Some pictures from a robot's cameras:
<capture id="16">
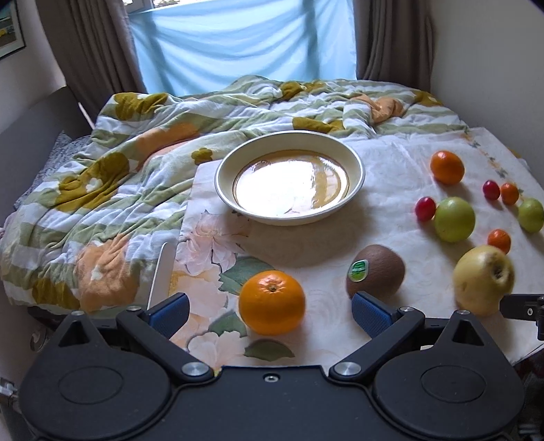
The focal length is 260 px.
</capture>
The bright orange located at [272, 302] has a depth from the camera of 19.4cm.
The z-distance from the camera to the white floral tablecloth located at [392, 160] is 37.1cm.
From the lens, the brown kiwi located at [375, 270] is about 20.6cm away.
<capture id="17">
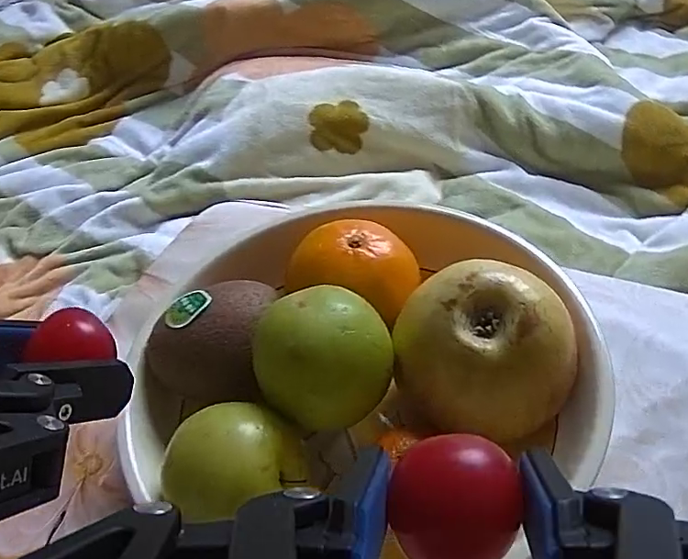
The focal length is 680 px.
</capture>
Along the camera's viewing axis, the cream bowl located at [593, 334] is 25.5cm out.
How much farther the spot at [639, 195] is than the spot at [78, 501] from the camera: 34.6cm.
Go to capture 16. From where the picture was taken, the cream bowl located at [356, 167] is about 32.5cm away.
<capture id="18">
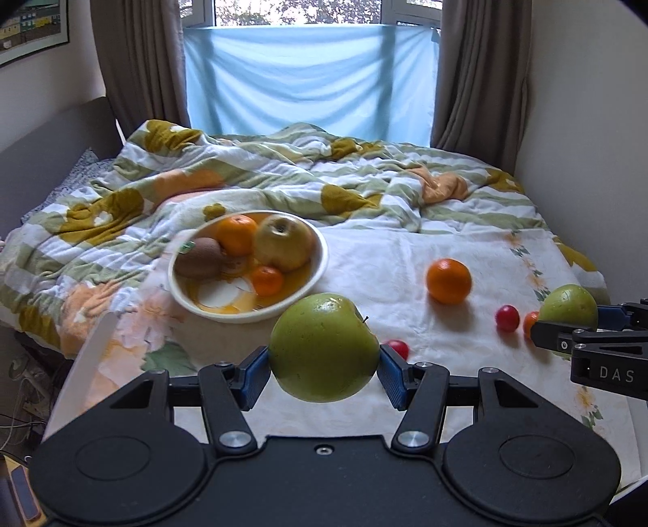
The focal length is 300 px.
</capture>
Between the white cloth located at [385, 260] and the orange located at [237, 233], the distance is 19.3cm.
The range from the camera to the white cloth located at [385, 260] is 39.1cm.
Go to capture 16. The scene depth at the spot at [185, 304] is 13.1cm.
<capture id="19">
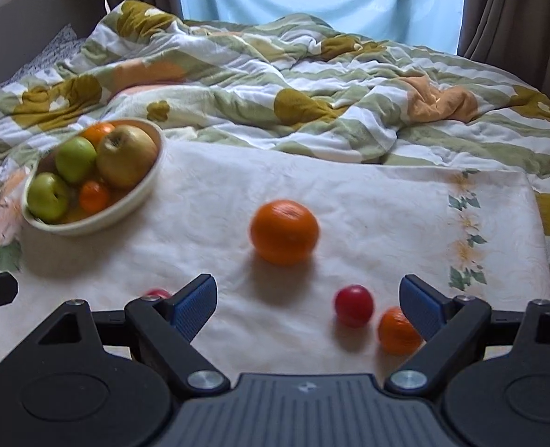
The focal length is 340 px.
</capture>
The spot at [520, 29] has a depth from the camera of 88.2cm.
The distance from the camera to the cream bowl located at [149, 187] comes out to 34.4cm.
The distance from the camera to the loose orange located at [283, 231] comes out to 27.1cm.
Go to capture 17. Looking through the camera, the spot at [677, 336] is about 29.0cm away.
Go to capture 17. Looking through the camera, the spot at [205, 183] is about 70.3cm away.
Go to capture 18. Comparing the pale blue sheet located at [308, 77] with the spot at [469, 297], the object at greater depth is the pale blue sheet located at [308, 77].
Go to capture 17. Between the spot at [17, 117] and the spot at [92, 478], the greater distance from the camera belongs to the spot at [17, 117].
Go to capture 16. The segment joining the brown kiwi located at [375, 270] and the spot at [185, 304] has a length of 15.6cm.
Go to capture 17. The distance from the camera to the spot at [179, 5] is 85.0cm.
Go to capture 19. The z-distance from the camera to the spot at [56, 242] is 32.6cm.
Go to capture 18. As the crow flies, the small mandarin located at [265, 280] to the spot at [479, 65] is 137.5cm.
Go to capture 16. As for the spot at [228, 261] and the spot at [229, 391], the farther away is the spot at [228, 261].
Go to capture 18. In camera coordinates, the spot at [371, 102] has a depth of 131.5cm.
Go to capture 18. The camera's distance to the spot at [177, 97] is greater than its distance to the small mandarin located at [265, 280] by 82.8cm.
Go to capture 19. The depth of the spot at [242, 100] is 77.3cm.
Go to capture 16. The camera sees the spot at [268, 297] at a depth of 19.6cm.
